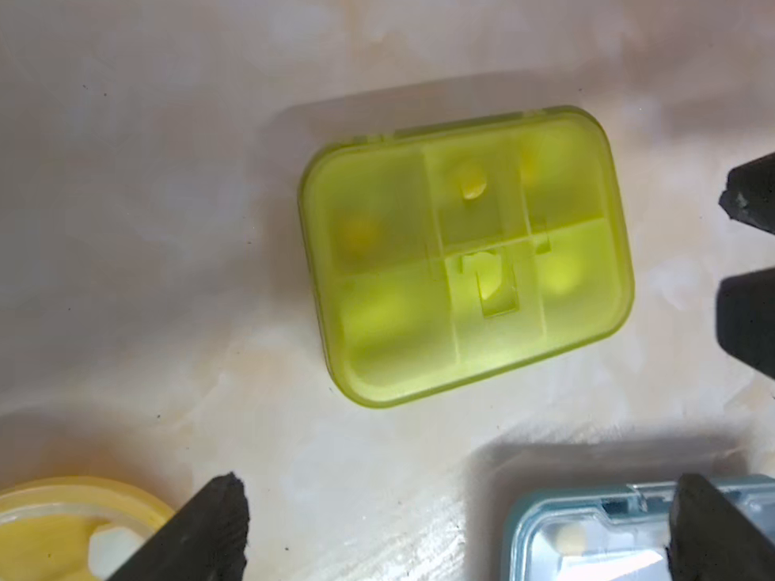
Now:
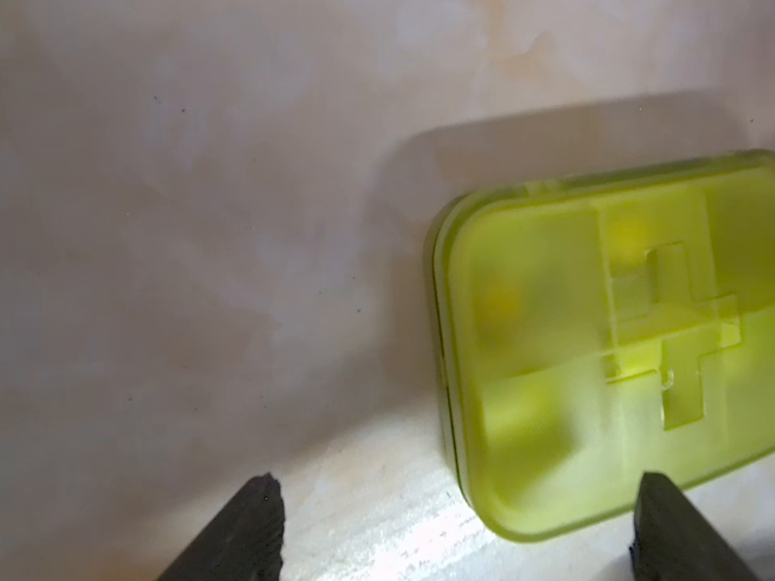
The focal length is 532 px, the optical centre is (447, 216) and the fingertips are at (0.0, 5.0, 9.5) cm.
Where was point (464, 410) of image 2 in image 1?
[327, 311]
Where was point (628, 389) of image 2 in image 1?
[454, 288]
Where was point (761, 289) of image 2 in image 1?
[569, 210]
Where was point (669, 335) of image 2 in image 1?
[488, 246]
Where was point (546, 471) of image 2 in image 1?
[393, 354]
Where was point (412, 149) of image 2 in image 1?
[287, 118]
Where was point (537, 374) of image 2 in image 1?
[375, 276]
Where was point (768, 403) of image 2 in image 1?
[582, 300]
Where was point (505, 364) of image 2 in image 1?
[353, 271]
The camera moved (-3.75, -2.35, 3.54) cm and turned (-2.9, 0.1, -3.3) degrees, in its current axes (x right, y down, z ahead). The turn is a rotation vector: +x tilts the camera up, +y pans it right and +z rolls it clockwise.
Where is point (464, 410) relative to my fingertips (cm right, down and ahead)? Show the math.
In image 1: (327, 311)
Lens distortion: small
Corrected for the turn = (327, 311) rotated by (2.9, -0.1, 3.3) degrees = (322, 276)
Disparity in x = 322 − 464 = -142 px
Pixels from centre = 322 − 447 = -125 px
Depth = (focal length × move right − pixels from centre × move ahead) / disparity = (532 × (-3.75) − (-125) × 3.54) / (-142) = (-1995 − (-442.5)) / (-142) = -1552.5 / (-142) = 10.9 cm
Right of the camera ≈ 0.4 cm
Down from the camera ≈ 3.8 cm
From the fingertips = (right, down, depth) − fingertips = (0.4, 3.8, 10.9) − (0.0, 5.0, 9.5) = (0.4, -1.2, 1.4) cm
Would the fingertips close on that exact spot? no
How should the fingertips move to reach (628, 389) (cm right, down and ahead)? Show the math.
In image 1: (454, 288)
Lens distortion: small
Corrected for the turn = (454, 288) rotated by (2.9, -0.1, 3.3) degrees = (450, 261)
Disparity in x = 450 − 628 = -178 px
Pixels from centre = 450 − 447 = 3 px
Depth = (focal length × move right − pixels from centre × move ahead) / disparity = (532 × (-3.75) − 3 × 3.54) / (-178) = (-1995 − 10.62) / (-178) = -2005.62 / (-178) = 11.3 cm
Right of the camera ≈ 3.9 cm
Down from the camera ≈ 3.5 cm
From the fingertips = (right, down, depth) − fingertips = (3.9, 3.5, 11.3) − (0.0, 5.0, 9.5) = (3.9, -1.5, 1.8) cm
Would the fingertips close on that exact spot? no
